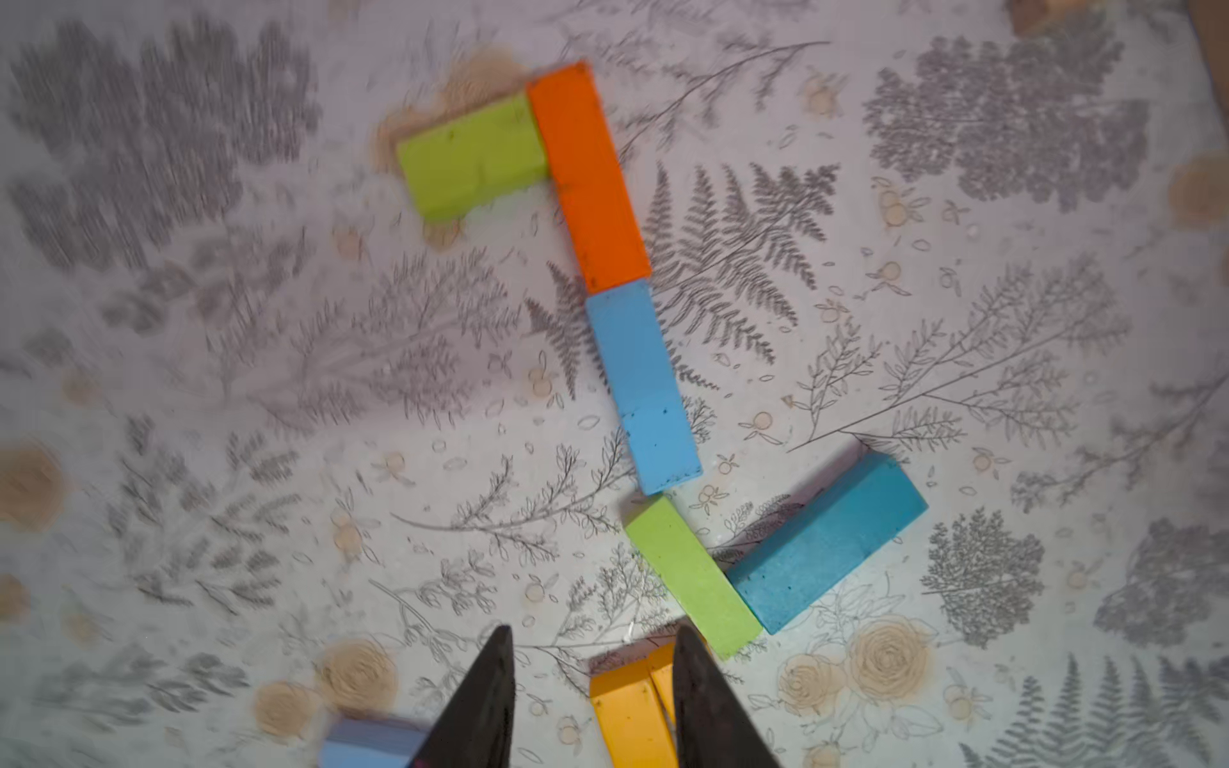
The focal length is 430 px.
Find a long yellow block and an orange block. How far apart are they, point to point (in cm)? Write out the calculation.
Long yellow block: pixel (621, 692), depth ≈ 19.6 cm
Orange block: pixel (565, 102), depth ≈ 18.3 cm
Gap across the image ≈ 24.5 cm
Depth gap = 19.6 − 18.3 = 1.3 cm
Total distance = √(gap across the image² + depth gap²) = √(24.5² + 1.3²) = 24.5 cm
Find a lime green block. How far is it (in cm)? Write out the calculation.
Pixel: (659, 532)
Opposite edges: (643, 511), (743, 646)
Span in the image = √((743 − 643)² + (646 − 511)²) = 168 px
Real span ≈ 7.5 cm
Distance = focal length × real span / span in the image = 430 × 7.5 / 168 = 19.2 cm
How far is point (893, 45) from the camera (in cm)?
19.4
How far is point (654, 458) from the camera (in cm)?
19.0
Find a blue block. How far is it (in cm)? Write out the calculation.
Pixel: (637, 366)
Opposite edges: (614, 288), (673, 485)
Span in the image = √((673 − 614)² + (485 − 288)²) = 206 px
Real span ≈ 8.6 cm
Distance = focal length × real span / span in the image = 430 × 8.6 / 206 = 18.0 cm
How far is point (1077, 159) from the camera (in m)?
0.195
